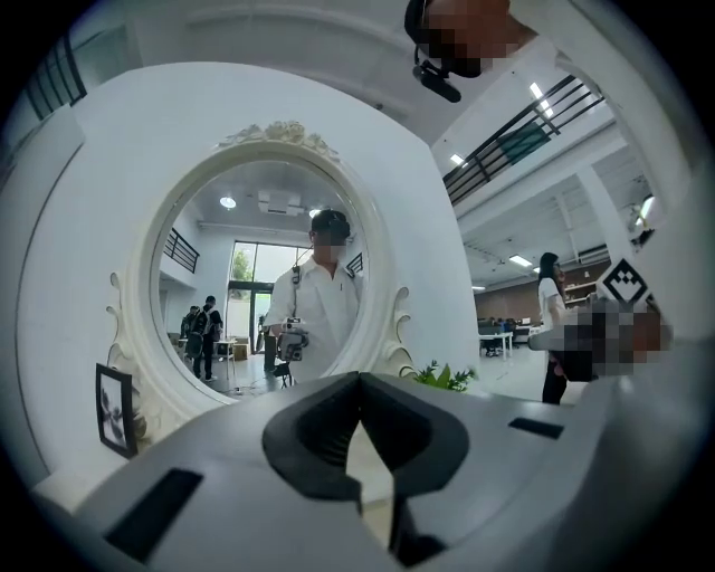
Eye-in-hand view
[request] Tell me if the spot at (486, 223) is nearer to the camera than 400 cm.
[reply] Yes
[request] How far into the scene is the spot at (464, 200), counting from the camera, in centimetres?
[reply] It's 234.5 cm away.
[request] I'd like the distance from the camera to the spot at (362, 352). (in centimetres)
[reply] 29.6 cm from the camera.
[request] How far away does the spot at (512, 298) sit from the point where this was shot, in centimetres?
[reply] About 379.1 cm from the camera.
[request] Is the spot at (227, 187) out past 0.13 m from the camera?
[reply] Yes
